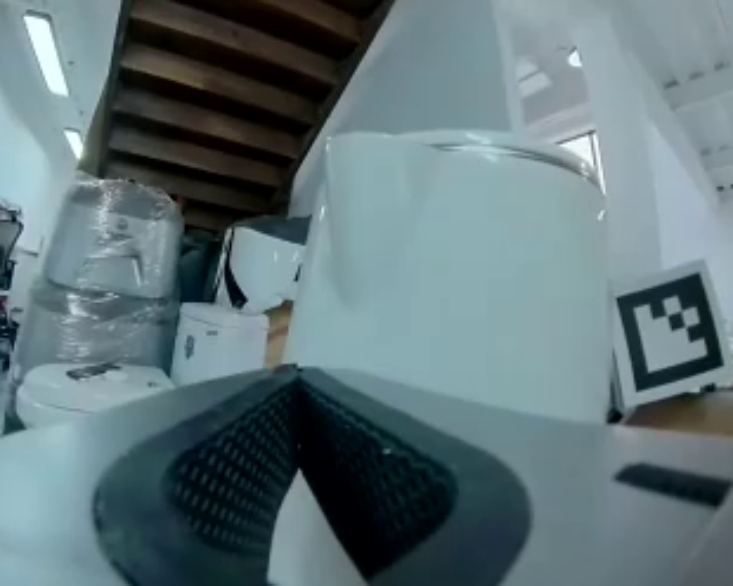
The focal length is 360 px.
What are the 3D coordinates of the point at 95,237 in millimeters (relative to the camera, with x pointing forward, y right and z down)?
(1067, -976, -151)

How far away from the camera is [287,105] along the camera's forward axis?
5.994ft

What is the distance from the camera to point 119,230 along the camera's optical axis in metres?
1.12

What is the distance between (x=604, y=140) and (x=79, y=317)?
2479 millimetres

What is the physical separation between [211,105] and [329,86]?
72.3 cm

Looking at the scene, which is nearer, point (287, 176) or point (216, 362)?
point (216, 362)

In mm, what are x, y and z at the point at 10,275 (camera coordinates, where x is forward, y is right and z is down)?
(2517, -3416, 75)

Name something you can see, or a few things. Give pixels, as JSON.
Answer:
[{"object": "white kettle", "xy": [455, 265]}]

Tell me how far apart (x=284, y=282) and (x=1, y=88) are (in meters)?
3.51

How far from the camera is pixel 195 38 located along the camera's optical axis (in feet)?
4.34

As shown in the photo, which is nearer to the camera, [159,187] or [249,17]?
[249,17]

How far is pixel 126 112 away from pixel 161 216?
2.919ft

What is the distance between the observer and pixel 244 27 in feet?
4.59

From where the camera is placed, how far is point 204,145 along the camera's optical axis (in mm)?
1965

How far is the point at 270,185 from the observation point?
2290mm

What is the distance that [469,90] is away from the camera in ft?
4.08

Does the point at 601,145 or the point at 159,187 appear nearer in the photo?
the point at 601,145

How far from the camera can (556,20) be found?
1.61 metres
